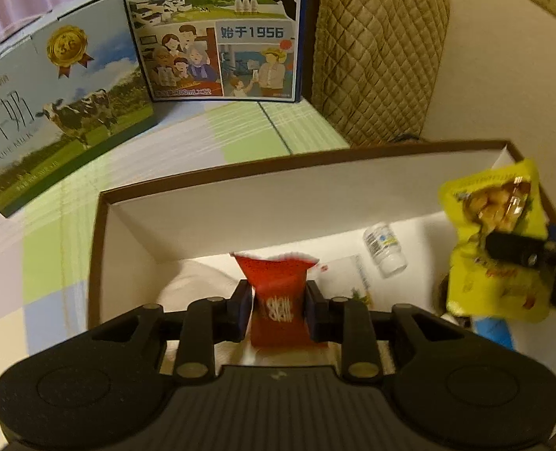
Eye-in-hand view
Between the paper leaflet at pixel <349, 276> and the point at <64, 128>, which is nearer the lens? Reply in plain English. The paper leaflet at pixel <349, 276> is in front.
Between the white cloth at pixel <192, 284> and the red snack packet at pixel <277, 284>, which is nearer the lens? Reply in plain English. The red snack packet is in front.
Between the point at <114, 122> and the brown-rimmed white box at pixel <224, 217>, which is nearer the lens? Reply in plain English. The brown-rimmed white box at pixel <224, 217> is in front.
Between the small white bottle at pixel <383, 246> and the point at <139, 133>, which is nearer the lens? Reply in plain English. The small white bottle at pixel <383, 246> is in front.
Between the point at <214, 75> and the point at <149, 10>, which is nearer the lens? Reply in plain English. The point at <149, 10> is in front.
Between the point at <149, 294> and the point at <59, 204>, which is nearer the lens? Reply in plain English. The point at <149, 294> is in front.
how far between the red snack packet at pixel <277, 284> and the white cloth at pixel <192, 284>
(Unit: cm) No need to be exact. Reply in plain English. About 10 centimetres, straight-line.
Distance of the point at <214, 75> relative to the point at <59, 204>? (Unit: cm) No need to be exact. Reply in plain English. 27 centimetres
